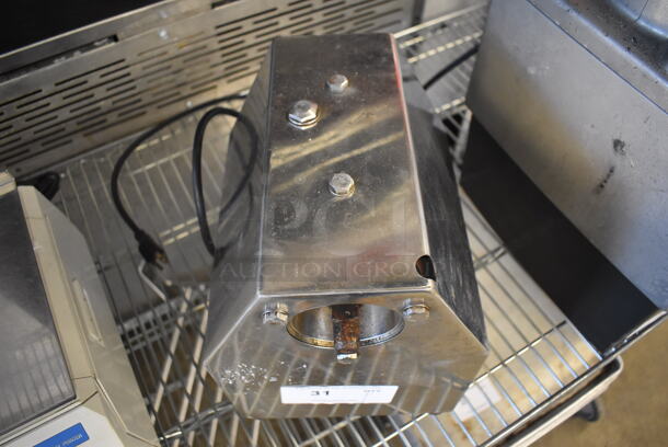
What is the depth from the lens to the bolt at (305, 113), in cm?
34.8
